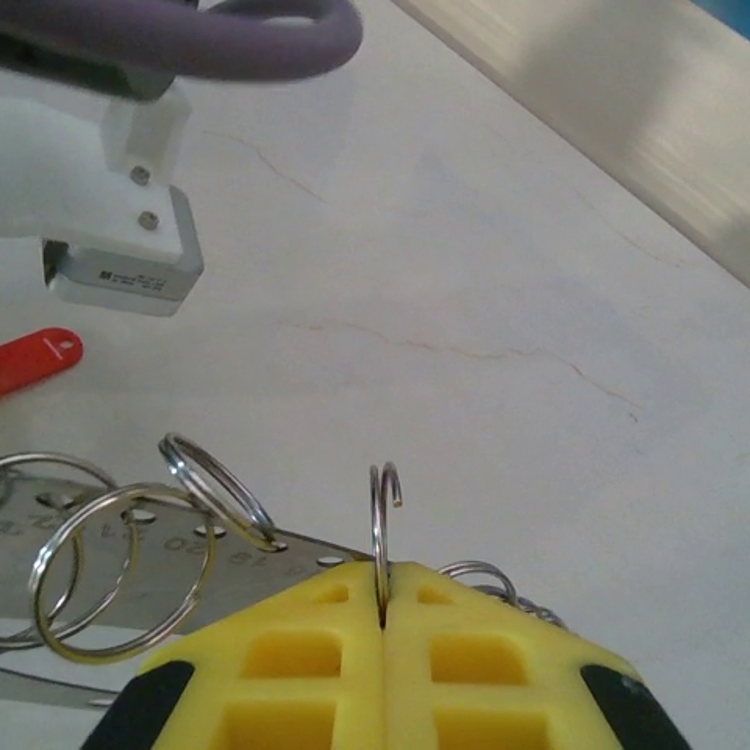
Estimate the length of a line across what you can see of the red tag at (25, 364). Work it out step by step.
Real size ≈ 2.1 cm
Edges: (16, 340), (33, 385)
Apparent size = √((33 - 16)² + (385 - 340)²) = 48 px
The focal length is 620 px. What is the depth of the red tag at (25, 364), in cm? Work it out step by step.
Depth = focal length × real size / apparent size = 620 × 2.1 / 48 = 27.1 cm
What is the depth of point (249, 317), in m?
0.311
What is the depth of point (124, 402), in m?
0.262
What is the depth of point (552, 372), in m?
0.359
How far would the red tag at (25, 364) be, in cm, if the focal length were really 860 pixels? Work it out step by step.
Depth = focal length × real size / apparent size = 860 × 2.1 / 48 = 37.6 cm
